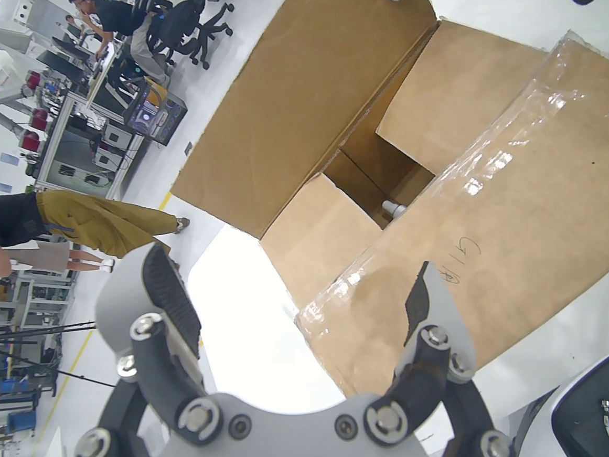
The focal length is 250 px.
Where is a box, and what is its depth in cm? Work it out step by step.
Position in the image: (535, 212)
Edge pixels: (435, 180), (565, 305)
Size in the image = sqrt((565 - 435)**2 + (305 - 180)**2) = 180 px
True size ~ 11.8 cm
Distance from the camera = focal length * true size / size in the image = 250 * 11.8 / 180 = 16.4 cm
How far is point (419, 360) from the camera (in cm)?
7.6
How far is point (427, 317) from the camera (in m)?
0.09
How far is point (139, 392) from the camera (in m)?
0.08
